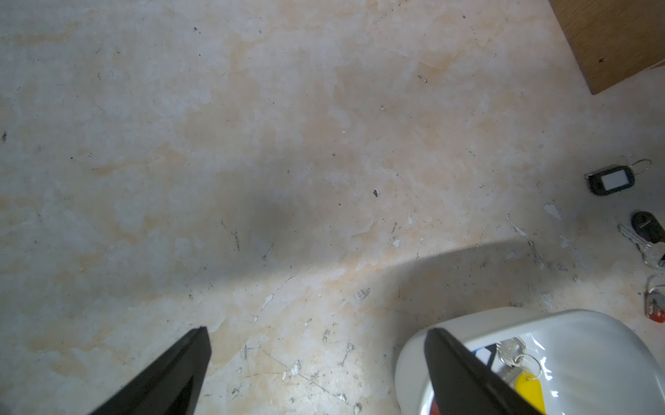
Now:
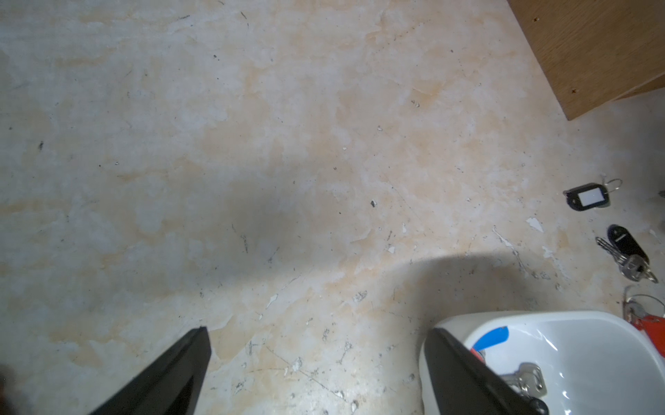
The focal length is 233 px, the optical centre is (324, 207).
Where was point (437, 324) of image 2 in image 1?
[441, 323]
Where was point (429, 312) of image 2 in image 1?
[437, 308]
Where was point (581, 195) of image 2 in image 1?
[604, 178]
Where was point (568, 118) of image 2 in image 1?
[593, 92]
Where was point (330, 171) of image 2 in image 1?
[328, 158]
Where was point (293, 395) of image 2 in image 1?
[292, 400]
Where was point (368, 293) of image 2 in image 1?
[371, 290]
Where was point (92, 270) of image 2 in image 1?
[70, 273]
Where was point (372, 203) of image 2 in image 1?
[375, 193]
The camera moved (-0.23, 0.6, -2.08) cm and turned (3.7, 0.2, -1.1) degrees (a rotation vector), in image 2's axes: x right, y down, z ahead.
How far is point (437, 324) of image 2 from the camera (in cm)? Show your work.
In image 1: (441, 323)
Lens distortion: small, but non-square pixels can throw off triangulation
Depth ~ 21.3 cm
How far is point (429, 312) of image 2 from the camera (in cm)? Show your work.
In image 1: (437, 308)
Lens distortion: small, but non-square pixels can throw off triangulation
Depth ~ 21.8 cm
